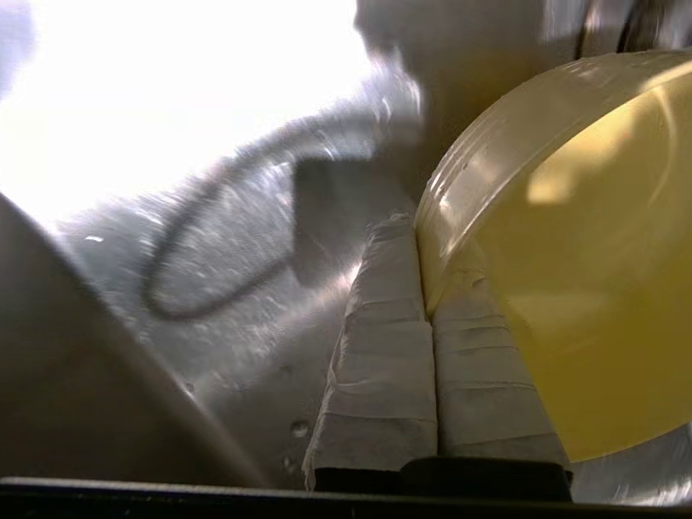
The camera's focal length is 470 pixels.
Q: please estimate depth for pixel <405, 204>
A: 8 in.
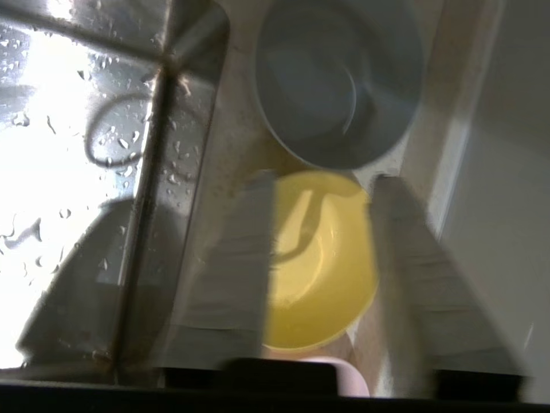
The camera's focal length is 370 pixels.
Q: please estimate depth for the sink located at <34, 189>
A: 16 in.
